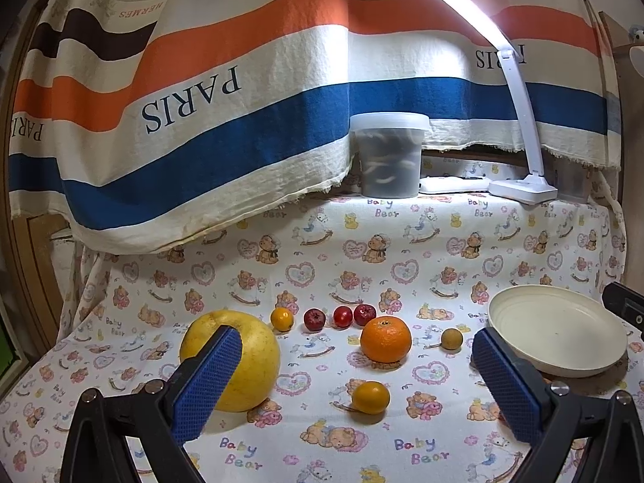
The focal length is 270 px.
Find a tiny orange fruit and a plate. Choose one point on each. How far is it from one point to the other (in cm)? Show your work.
Tiny orange fruit: pixel (384, 336), depth ≈ 24.8 cm
Plate: pixel (563, 332), depth ≈ 25.7 cm
Difference in the image plane ≈ 23.2 cm
Depth difference = 25.7 − 24.8 = 0.9 cm
Straight-line distance = √(difference in the image plane² + depth difference²) = √(23.2² + 0.9²) = 23.2 cm
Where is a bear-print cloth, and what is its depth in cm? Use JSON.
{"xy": [429, 261], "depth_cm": 34.8}
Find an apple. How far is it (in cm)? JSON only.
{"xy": [315, 318], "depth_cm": 31.1}
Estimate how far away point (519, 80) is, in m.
0.282
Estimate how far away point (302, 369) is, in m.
0.249
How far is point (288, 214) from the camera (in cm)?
31.6
